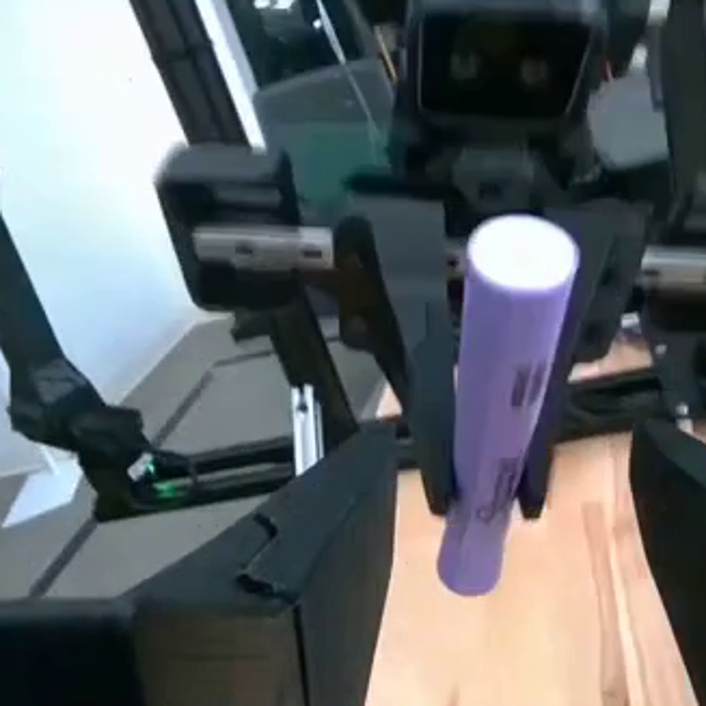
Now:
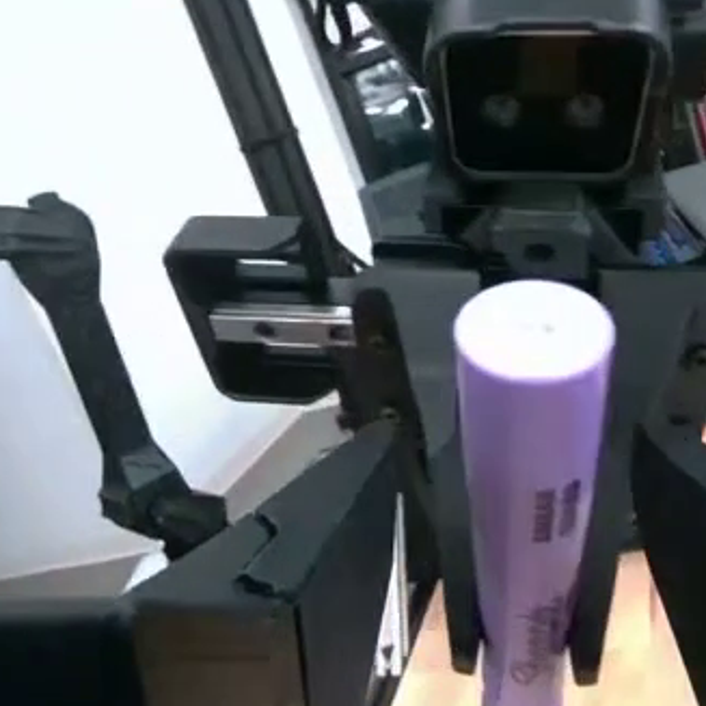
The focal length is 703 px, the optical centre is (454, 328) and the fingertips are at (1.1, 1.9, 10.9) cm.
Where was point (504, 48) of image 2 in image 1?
[472, 18]
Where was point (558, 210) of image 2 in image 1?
[507, 155]
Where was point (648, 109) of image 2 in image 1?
[585, 73]
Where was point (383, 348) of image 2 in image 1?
[358, 266]
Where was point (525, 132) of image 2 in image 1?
[480, 85]
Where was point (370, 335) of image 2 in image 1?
[348, 255]
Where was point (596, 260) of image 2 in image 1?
[536, 195]
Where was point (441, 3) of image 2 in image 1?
out of view
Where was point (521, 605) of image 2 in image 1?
[492, 456]
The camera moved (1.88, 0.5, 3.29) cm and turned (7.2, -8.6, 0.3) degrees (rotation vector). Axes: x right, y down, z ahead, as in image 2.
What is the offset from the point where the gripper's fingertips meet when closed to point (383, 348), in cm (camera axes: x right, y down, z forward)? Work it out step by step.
Same point in image 1: (358, 266)
Lens distortion: small
Corrected for the turn = (358, 266) rotated by (-7.2, 8.6, -0.3) degrees = (464, 355)
Disparity in x = 464 − 383 = 81 px
Pixels from centre = 464 − 454 = 10 px
Depth = (focal length × move right − pixels from centre × move ahead) / disparity = (703 × 1.88 − 10 × 3.29) / 81 = (1321.64 − 32.9) / 81 = 1288.74 / 81 = 15.9 cm
Right of the camera = (x − centre x) × depth / focal length = (383 − 454) × 15.9 / 703 = -1.6 cm
Down from the camera = (y − centre y) × depth / focal length = (348 − 328) × 15.9 / 703 = 0.5 cm
From the fingertips = (right, down, depth) − fingertips = (-1.6, 0.5, 15.9) − (1.1, 1.9, 10.9) = (-2.7, -1.4, 5.0) cm
If I closed now, would that point be between the fingertips? no
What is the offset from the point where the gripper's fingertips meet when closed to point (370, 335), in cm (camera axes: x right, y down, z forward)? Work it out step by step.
Same point in image 1: (348, 255)
Lens distortion: small
Corrected for the turn = (348, 255) rotated by (-7.2, 8.6, -0.3) degrees = (455, 344)
Disparity in x = 455 − 370 = 85 px
Pixels from centre = 455 − 454 = 1 px
Depth = (focal length × move right − pixels from centre × move ahead) / disparity = (703 × 1.88 − 1 × 3.29) / 85 = (1321.64 − 3.29) / 85 = 1318.35 / 85 = 15.5 cm
Right of the camera = (x − centre x) × depth / focal length = (370 − 454) × 15.5 / 703 = -1.9 cm
Down from the camera = (y − centre y) × depth / focal length = (335 − 328) × 15.5 / 703 = 0.2 cm
From the fingertips = (right, down, depth) − fingertips = (-1.9, 0.2, 15.5) − (1.1, 1.9, 10.9) = (-3.0, -1.7, 4.6) cm
If I closed now, would that point be between the fingertips? no
